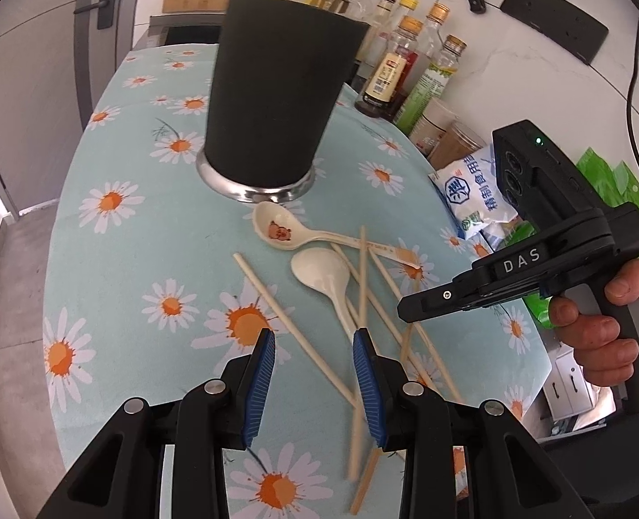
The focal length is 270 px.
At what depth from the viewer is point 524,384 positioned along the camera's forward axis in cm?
21.1

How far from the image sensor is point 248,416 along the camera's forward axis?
69 mm

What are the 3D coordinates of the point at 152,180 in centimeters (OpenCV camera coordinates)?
(-14.9, -7.2, 20.6)

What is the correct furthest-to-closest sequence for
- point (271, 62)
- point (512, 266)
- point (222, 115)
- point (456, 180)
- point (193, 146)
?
1. point (456, 180)
2. point (193, 146)
3. point (222, 115)
4. point (271, 62)
5. point (512, 266)

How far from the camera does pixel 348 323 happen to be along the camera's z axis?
7.26 inches

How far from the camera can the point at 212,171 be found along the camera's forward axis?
221 mm

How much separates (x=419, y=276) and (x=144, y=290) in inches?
8.84

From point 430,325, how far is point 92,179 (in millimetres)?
333

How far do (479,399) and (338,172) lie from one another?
26.8 centimetres

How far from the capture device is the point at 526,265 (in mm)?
107

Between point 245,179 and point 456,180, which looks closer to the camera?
point 245,179

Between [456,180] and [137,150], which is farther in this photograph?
[456,180]

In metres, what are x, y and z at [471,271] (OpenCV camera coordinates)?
(0.084, 0.006, 0.137)

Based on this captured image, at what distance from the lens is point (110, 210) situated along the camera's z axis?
0.576 ft

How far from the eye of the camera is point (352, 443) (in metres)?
0.142

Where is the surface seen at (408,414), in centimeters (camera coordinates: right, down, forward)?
(2.6, 4.5, 6.8)

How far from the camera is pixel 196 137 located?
0.841ft

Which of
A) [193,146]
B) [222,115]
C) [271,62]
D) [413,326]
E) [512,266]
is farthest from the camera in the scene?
[193,146]

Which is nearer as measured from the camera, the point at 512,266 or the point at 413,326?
the point at 512,266

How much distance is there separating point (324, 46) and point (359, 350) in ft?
0.569

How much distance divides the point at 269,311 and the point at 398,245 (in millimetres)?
142

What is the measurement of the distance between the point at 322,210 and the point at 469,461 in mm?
223

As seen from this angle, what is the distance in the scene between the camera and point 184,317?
0.155 metres
